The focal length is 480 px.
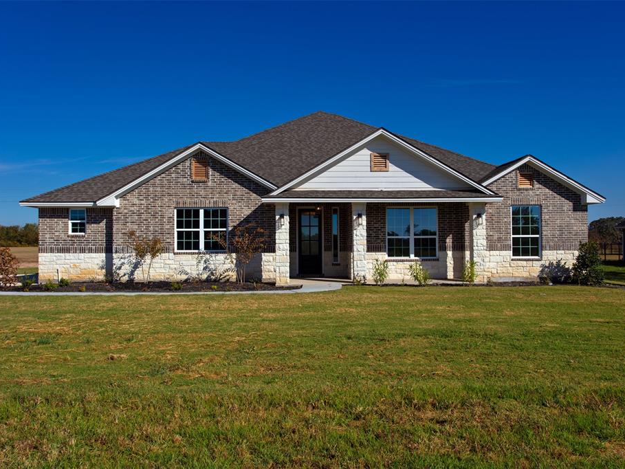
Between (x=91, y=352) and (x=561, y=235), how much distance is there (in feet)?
56.7

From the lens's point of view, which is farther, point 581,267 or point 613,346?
point 581,267

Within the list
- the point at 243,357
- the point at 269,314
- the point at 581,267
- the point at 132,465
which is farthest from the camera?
the point at 581,267

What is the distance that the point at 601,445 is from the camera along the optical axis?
13.4 feet

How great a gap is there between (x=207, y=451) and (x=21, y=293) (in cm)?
1360

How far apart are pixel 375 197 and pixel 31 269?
2209 centimetres

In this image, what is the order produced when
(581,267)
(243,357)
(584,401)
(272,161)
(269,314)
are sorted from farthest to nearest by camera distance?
(272,161) → (581,267) → (269,314) → (243,357) → (584,401)

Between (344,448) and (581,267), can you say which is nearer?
(344,448)

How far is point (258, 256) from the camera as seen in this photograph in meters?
17.9

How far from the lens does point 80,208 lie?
17840 millimetres

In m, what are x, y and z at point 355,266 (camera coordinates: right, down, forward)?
(1.56, 1.15, 17.48)

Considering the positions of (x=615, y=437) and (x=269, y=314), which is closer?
(x=615, y=437)

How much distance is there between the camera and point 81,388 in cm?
549

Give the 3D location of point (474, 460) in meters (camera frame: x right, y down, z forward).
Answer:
(1.29, 1.80, 3.86)

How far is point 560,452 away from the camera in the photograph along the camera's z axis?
3.95m

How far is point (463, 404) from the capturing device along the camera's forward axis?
4965 mm

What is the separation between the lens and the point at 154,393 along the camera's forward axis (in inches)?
210

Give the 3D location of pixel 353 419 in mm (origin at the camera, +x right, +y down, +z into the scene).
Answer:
(394, 1761, 4623)

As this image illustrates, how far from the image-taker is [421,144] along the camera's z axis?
2405 centimetres

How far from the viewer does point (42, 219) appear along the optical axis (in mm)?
17816

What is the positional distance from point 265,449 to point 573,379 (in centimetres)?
387

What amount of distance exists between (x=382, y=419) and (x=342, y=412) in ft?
1.36

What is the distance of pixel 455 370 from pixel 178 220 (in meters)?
13.7
